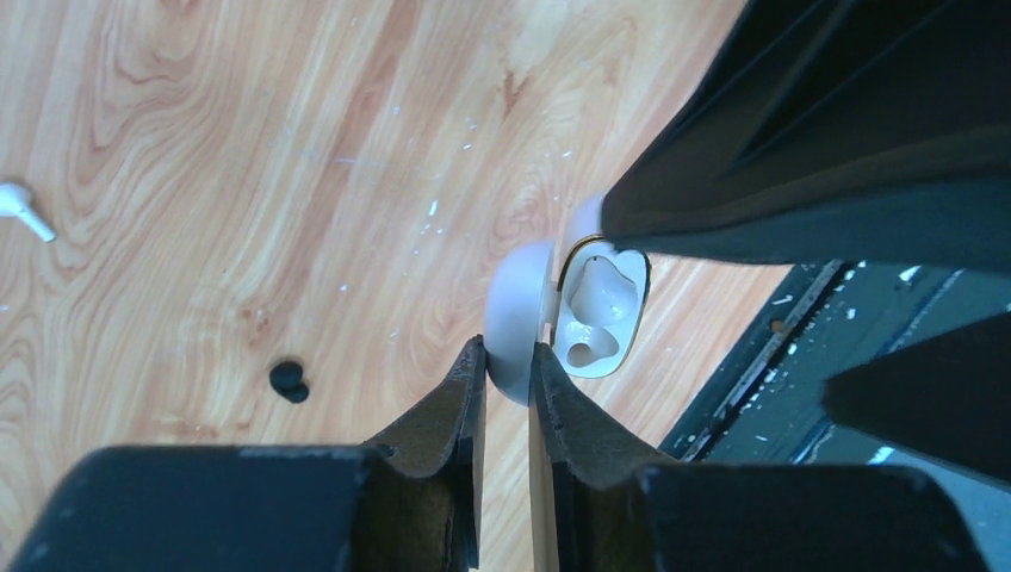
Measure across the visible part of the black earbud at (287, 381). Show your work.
True size ≈ 2.7 cm
Opposite edges: (281, 361), (295, 403)
Size in the image = √((295 − 281)² + (403 − 361)²) = 44 px
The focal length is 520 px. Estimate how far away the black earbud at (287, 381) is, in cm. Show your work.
Depth = focal length × true size / size in the image = 520 × 2.7 / 44 = 31.9 cm
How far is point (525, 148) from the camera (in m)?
0.278
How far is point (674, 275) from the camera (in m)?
0.314
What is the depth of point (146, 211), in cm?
27.1
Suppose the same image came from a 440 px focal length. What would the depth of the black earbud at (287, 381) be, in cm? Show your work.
Depth = focal length × true size / size in the image = 440 × 2.7 / 44 = 27.0 cm
